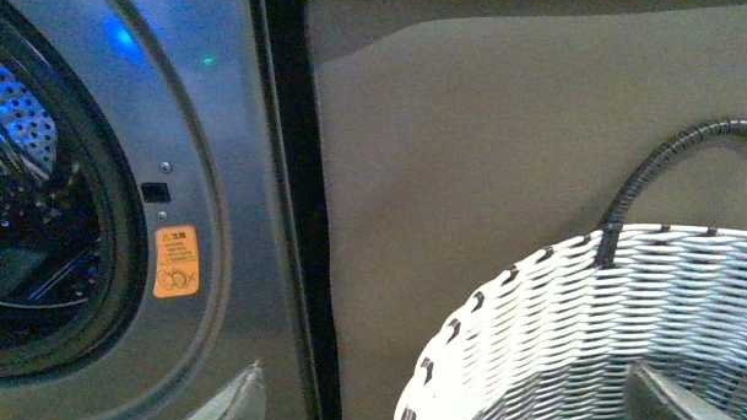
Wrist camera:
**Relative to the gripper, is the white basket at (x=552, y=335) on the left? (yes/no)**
no

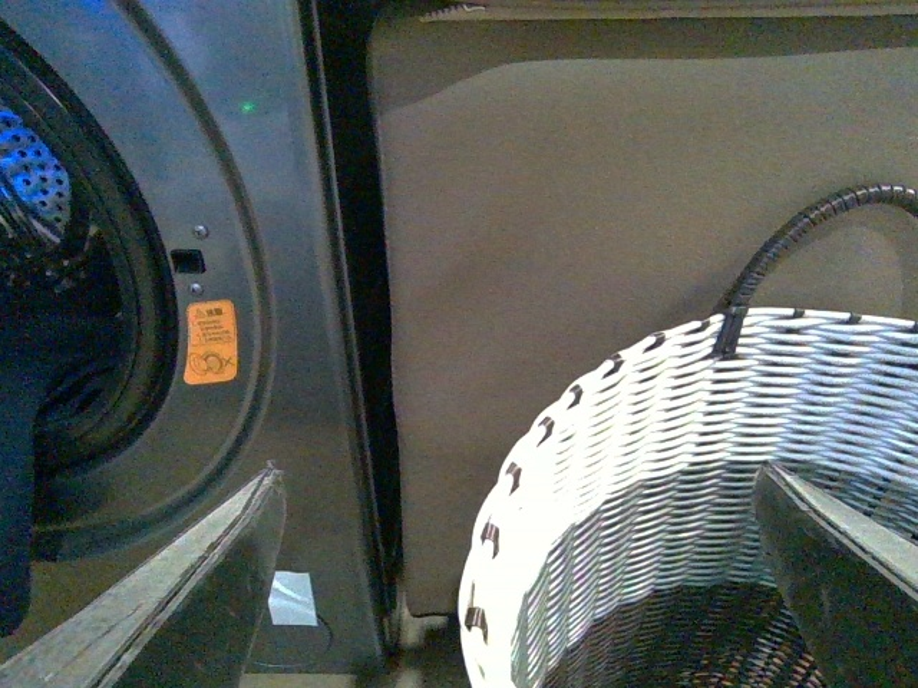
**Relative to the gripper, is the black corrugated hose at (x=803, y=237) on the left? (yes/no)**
no

